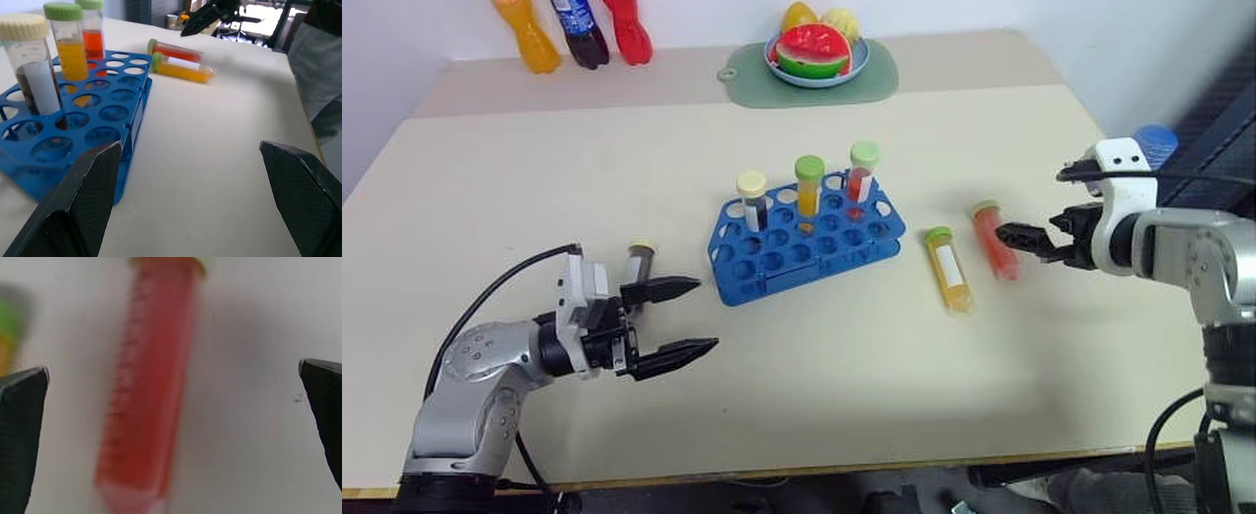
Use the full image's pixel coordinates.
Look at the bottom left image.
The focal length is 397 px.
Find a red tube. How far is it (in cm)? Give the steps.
Pixel: (151, 384)
Edges: (114, 372), (184, 383)
Size in pixels = √((184 − 114)² + (383 − 372)²) = 71 px
True size ≈ 2.8 cm
Distance = focal length × true size ÷ size in pixels = 397 × 2.8 ÷ 71 = 15.7 cm
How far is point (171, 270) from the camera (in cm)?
15.8
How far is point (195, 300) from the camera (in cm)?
16.1
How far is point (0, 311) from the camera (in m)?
0.16
